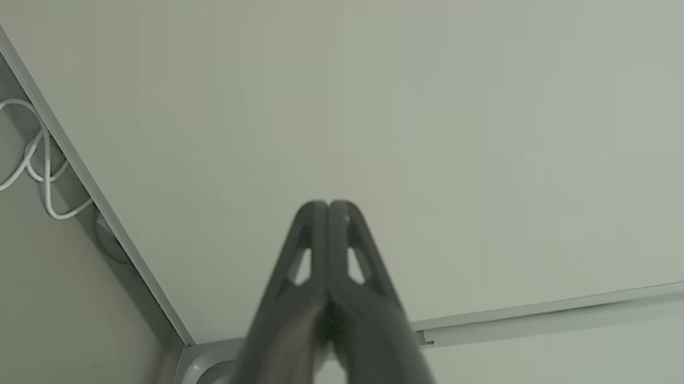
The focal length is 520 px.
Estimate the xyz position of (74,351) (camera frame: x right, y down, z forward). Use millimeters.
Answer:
(-397, 238, 765)

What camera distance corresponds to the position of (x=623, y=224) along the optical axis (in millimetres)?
773

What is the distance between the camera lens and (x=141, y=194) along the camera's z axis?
2.528 feet

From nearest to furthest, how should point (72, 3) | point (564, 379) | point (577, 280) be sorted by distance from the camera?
point (72, 3) < point (577, 280) < point (564, 379)

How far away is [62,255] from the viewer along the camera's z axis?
0.778 meters

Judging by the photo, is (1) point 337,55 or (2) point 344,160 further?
(2) point 344,160

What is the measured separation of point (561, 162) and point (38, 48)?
0.714 meters

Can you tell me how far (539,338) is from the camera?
36.01 inches

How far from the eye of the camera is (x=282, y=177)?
0.747 m

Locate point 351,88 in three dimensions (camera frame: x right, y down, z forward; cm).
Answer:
(1.5, -13.5, 66.5)

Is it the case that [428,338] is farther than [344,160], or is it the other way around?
[428,338]

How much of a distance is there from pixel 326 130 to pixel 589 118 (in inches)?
13.83

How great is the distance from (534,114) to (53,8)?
2.047 ft

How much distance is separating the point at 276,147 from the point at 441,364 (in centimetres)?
51.9

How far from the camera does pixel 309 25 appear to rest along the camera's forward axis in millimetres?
621

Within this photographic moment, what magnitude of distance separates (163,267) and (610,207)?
708 millimetres

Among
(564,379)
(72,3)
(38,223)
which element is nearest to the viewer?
(72,3)

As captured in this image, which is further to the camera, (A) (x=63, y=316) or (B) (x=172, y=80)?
(A) (x=63, y=316)

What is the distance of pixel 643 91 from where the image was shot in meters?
0.652

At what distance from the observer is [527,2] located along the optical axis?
23.49 inches

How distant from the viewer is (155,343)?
969 millimetres

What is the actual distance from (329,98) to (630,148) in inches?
16.50

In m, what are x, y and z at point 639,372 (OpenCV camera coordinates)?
(0.557, 0.339, 0.953)
